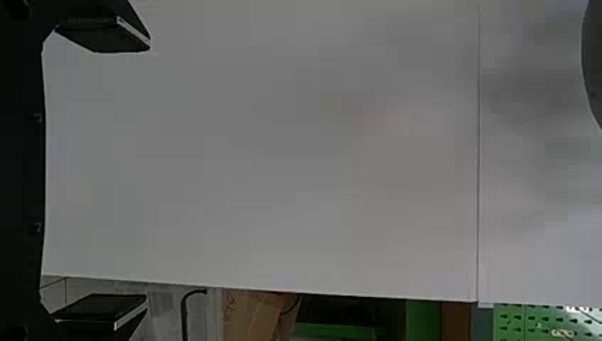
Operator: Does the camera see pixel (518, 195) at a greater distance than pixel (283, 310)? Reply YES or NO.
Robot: NO.
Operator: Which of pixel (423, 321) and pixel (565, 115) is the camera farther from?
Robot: Out of pixel (423, 321) and pixel (565, 115), the one further from the camera is pixel (423, 321).
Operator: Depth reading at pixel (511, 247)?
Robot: The z-distance from the camera to pixel (511, 247) is 39.5 cm.
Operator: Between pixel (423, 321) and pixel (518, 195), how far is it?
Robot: The direct distance between pixel (518, 195) and pixel (423, 321) works out to 29.2 cm.
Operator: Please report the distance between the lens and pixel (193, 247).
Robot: The range from the camera to pixel (193, 247) is 45.6 cm.
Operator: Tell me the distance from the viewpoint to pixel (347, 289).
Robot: From where the picture was taken, pixel (347, 289) is about 42.5 cm away.
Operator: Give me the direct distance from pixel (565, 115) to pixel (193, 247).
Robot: The estimated distance from pixel (193, 247) to pixel (565, 115) is 53.3 cm.
